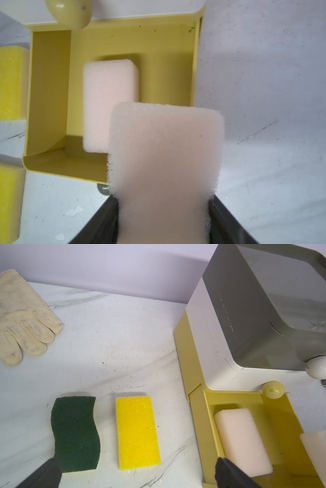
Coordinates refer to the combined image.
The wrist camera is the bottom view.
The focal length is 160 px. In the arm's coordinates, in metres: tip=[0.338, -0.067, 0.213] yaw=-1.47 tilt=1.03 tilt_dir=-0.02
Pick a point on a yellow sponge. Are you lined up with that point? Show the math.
Yellow sponge: pixel (137, 431)
Going straight down, the gripper lands at: (116, 476)
Offset right in the image ≈ 0.032 m
Offset up in the image ≈ 0.063 m
Image right, in the arm's axes = (cos(yaw), sin(yaw)) = (cos(-1.47), sin(-1.47)) = (0.101, -0.995)
Image up, in the arm's axes = (-sin(yaw), cos(yaw)) = (0.995, 0.101)
Move = offset right · image right + offset up · image up = 0.032 · (0.101, -0.995) + 0.063 · (0.995, 0.101) = (0.066, -0.025) m
Goal = tip + move = (0.338, -0.067) + (0.066, -0.025) = (0.404, -0.092) m
Distance to move = √(0.066² + (-0.025)²) = 0.071 m
Lined up (within 0.02 m)? 0.071 ≥ 0.02, so no
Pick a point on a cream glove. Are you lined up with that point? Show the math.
Cream glove: pixel (6, 310)
Going straight down, the gripper lands at: (116, 476)
Offset right in the image ≈ -0.259 m
Offset up in the image ≈ 0.292 m
Image right, in the arm's axes = (cos(yaw), sin(yaw)) = (cos(-1.47), sin(-1.47)) = (0.101, -0.995)
Image up, in the arm's axes = (-sin(yaw), cos(yaw)) = (0.995, 0.101)
Move = offset right · image right + offset up · image up = -0.259 · (0.101, -0.995) + 0.292 · (0.995, 0.101) = (0.264, 0.287) m
Goal = tip + move = (0.338, -0.067) + (0.264, 0.287) = (0.602, 0.220) m
Distance to move = √(0.264² + 0.287²) = 0.390 m
Lined up (within 0.02 m)? 0.390 ≥ 0.02, so no
